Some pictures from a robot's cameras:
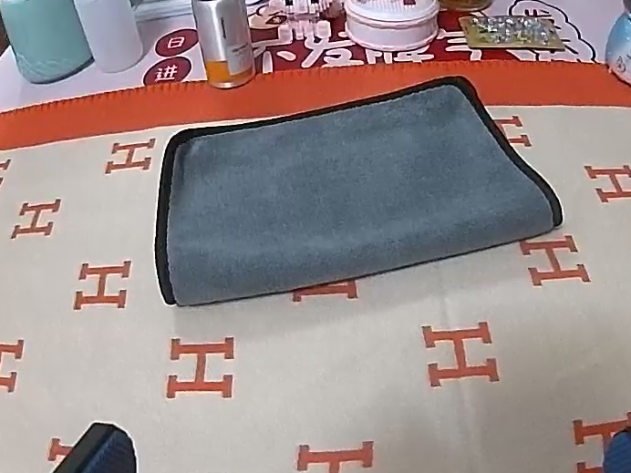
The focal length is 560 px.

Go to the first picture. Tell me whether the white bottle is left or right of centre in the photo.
Left.
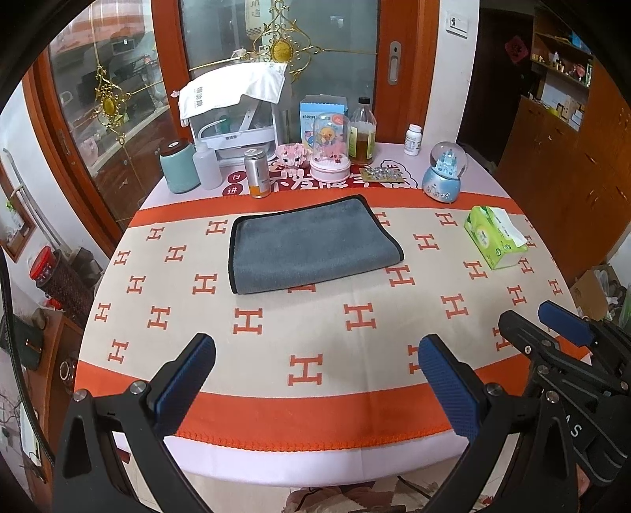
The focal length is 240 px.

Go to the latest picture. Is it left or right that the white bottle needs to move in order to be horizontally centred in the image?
Left.
